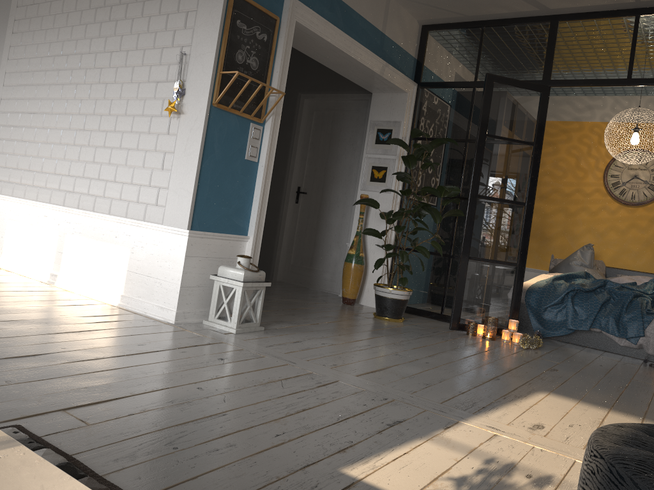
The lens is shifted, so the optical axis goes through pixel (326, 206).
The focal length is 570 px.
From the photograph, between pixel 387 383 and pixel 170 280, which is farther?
pixel 170 280

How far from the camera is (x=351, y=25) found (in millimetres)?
4862

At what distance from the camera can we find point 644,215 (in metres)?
6.99

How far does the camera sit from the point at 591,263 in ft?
21.1

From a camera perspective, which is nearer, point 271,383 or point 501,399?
point 271,383

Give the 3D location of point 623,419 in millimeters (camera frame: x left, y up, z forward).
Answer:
(-1517, -1093, 2896)

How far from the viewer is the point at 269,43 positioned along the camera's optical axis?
4.00 metres

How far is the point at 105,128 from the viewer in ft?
13.6

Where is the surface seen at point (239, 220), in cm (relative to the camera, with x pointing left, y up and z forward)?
(61, -10, 396)

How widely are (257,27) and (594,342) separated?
407 cm

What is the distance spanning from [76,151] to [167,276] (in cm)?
141

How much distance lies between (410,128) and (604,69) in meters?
1.86

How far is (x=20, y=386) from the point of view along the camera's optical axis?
2083 mm

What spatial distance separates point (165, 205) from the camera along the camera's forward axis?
370cm

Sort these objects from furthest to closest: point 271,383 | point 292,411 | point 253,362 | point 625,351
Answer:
point 625,351, point 253,362, point 271,383, point 292,411

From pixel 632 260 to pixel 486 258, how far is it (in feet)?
10.1

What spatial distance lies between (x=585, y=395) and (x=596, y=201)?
4601mm

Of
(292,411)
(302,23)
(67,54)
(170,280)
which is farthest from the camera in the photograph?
(67,54)

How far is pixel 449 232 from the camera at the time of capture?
18.2ft

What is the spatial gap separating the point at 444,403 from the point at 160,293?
1940 mm

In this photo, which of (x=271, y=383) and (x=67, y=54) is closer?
(x=271, y=383)

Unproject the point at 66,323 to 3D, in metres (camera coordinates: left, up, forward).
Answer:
(1.44, -0.65, 3.13)

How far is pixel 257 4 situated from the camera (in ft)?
12.6
